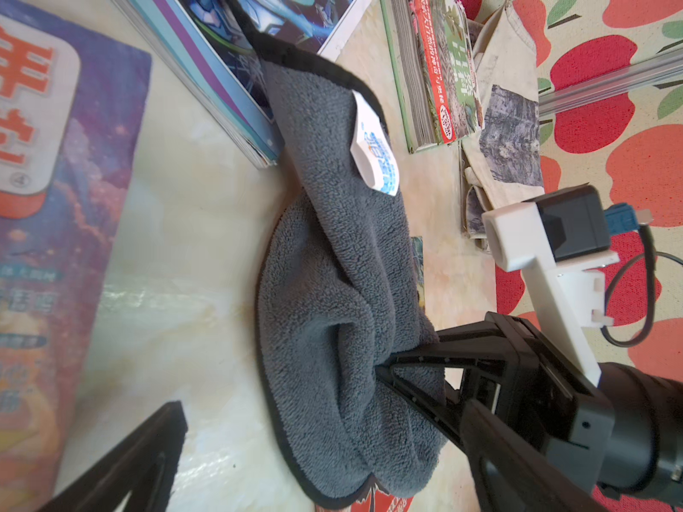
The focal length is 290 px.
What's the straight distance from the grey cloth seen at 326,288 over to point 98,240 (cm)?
9.3 cm
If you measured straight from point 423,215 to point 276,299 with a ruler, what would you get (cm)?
24.8 cm
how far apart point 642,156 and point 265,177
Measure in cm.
78.4 cm
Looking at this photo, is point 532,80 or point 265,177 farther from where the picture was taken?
Point 532,80
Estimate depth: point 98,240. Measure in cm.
8.3 cm
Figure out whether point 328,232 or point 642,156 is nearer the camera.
Point 328,232
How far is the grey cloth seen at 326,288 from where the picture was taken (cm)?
14.4 cm
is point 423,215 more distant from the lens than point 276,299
Yes
